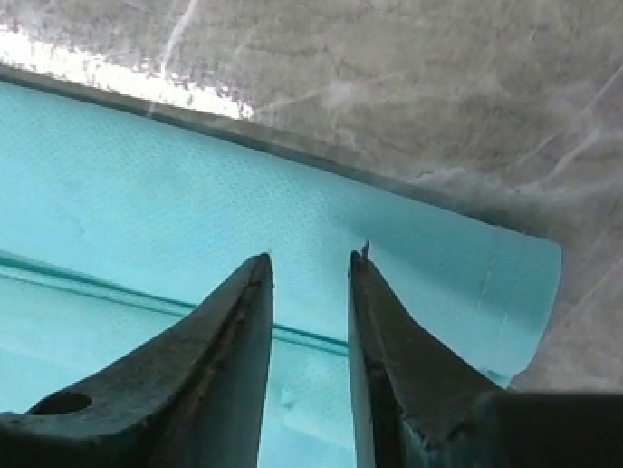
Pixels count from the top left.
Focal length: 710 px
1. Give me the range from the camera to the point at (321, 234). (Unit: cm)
18.5
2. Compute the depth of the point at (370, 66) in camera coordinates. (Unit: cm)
16.8
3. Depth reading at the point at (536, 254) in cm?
17.4
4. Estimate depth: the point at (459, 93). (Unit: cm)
16.6
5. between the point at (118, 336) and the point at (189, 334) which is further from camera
point at (118, 336)
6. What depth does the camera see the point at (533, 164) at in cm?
17.0
